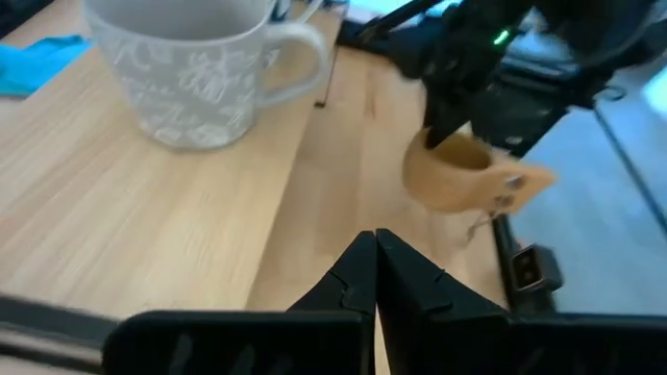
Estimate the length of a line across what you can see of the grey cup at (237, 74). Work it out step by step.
Actual span: about 12.4 cm
Opposite edges: (117, 74), (324, 74)
Apparent span = 324 - 117 = 207 px
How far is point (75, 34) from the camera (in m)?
0.493
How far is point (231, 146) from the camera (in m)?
0.253
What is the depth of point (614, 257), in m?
1.583
